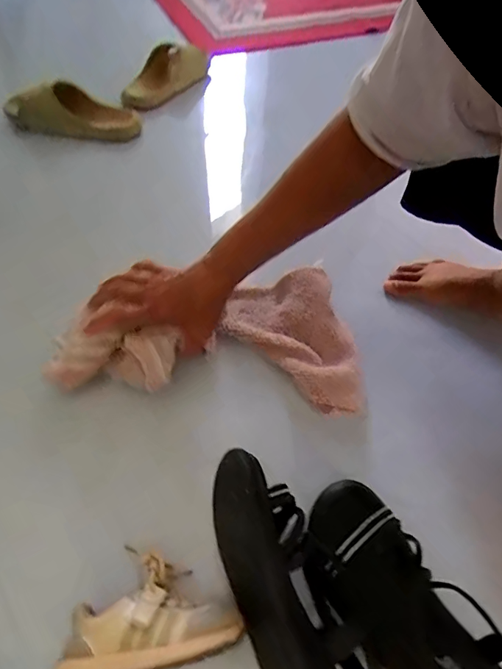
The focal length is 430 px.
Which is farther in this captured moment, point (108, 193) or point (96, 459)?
point (108, 193)

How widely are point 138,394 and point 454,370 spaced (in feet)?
1.59

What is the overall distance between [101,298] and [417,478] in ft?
1.72

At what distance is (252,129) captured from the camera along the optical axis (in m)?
2.44

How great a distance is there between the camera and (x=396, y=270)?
2.212ft

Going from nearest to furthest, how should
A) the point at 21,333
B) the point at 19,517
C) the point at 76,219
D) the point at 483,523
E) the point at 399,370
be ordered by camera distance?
1. the point at 19,517
2. the point at 483,523
3. the point at 399,370
4. the point at 76,219
5. the point at 21,333

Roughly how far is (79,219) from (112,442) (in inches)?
19.88

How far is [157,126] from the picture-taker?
968mm

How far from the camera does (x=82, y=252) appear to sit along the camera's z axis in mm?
974

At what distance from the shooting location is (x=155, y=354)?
0.49 metres

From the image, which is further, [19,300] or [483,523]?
[19,300]

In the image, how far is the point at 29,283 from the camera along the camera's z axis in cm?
99.8

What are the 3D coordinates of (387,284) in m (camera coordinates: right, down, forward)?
(0.208, -0.076, 0.655)

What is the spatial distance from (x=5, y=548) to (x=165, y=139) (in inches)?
34.80

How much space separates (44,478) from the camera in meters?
0.56

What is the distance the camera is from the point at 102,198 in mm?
893

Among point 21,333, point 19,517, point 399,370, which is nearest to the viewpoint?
point 19,517

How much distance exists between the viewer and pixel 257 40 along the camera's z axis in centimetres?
120.5

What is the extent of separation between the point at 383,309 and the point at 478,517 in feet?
1.08

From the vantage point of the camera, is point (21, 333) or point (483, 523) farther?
point (21, 333)

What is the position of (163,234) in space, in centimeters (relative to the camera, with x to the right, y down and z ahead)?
(-24.3, -27.7, 118.5)

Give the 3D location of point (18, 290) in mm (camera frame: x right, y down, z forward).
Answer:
(-567, -107, 1046)

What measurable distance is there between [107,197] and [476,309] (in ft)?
2.41
